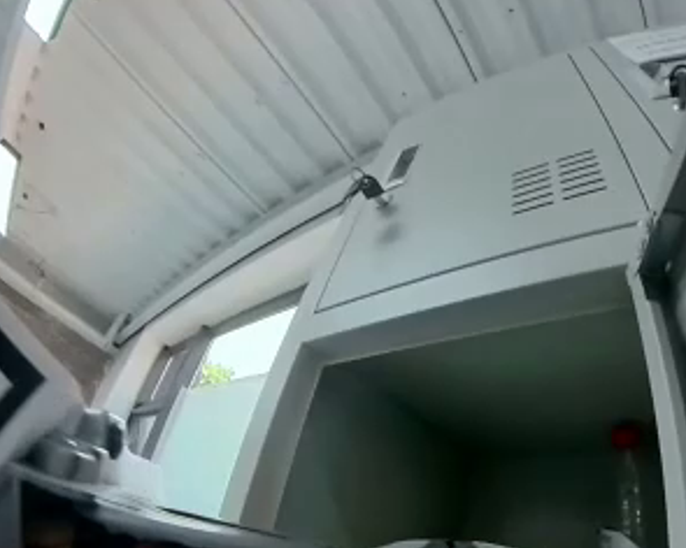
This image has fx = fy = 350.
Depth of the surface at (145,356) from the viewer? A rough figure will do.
~346 cm
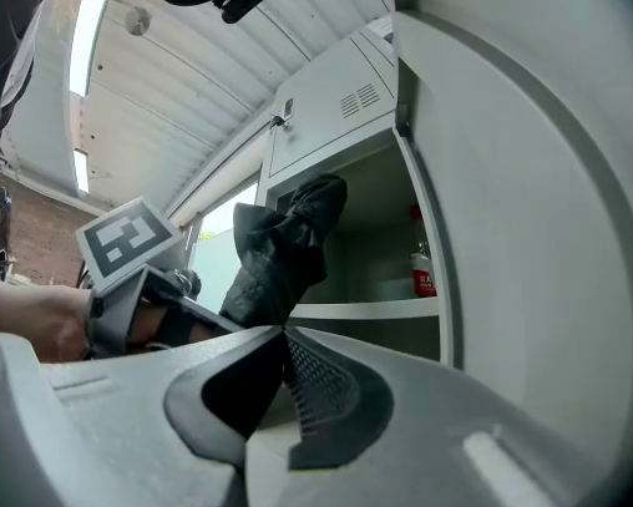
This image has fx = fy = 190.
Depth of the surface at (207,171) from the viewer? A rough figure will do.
~194 cm
